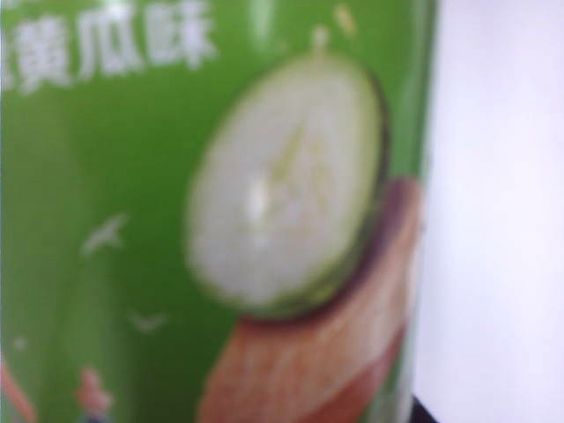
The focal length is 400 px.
Estimate depth: point (x=487, y=156).
Roughly 30.2 cm from the viewpoint.

Camera-to-point (x=471, y=315) range?
29.6 cm or so.

Point (x=531, y=22) is less than 60 cm from camera, true? Answer yes or no.
yes

How far away does point (x=515, y=197) sit from the point where this was shot?
Close to 29.3 cm.

Give the depth of point (x=450, y=330) relative to the camera.
Looks like 30.0 cm.

What depth would a depth sensor at the camera report for point (x=468, y=288)?
It's roughly 29.8 cm from the lens.

Can you tell how far point (x=543, y=322) is from the camera?
The depth is 27.9 cm.

Kindly provide the distance between point (x=450, y=330) and point (x=515, y=197).
Looks like 10.9 cm.

